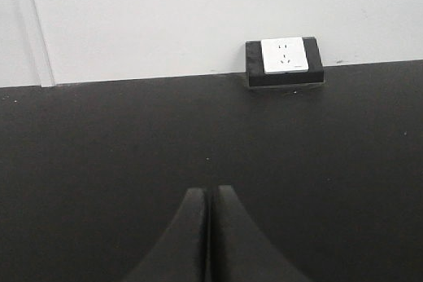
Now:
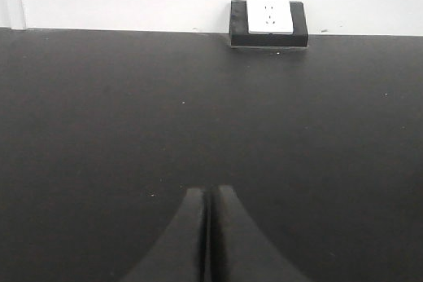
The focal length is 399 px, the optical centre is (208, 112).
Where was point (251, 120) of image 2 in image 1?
[272, 173]
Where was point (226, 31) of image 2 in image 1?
[243, 71]
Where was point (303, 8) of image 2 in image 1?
[317, 43]
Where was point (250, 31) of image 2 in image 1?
[266, 71]
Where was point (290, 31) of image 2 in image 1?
[306, 68]
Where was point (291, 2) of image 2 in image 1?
[304, 39]
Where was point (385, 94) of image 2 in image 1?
[404, 132]
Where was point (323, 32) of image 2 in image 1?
[338, 63]
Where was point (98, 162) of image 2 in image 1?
[130, 233]
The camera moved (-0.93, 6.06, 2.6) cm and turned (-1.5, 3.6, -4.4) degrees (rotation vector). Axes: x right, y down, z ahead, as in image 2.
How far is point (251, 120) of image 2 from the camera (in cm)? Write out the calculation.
Same point in image 1: (272, 173)
Lens distortion: small
Without the rotation = (272, 173) rotated by (1.5, -3.6, 4.4) degrees = (242, 166)
Parallax in y = 166 − 120 = 46 px
Pixels from centre = 166 − 112 = 54 px
Depth = (focal length × move down − pixels from centre × move ahead) / parallax = (399 × 6.06 − 54 × 2.6) / 46 = (2417.94 − 140.4) / 46 = 2277.54 / 46 = 49.5 cm
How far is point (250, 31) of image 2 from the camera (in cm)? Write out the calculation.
Same point in image 1: (266, 71)
Lens distortion: small
Without the rotation = (266, 71) rotated by (1.5, -3.6, 4.4) degrees = (244, 64)
Parallax in y = 64 − 31 = 33 px
Pixels from centre = 64 − 112 = -48 px
Depth = (focal length × move down − pixels from centre × move ahead) / parallax = (399 × 6.06 − (-48) × 2.6) / 33 = (2417.94 − (-124.8)) / 33 = 2542.74 / 33 = 77.1 cm
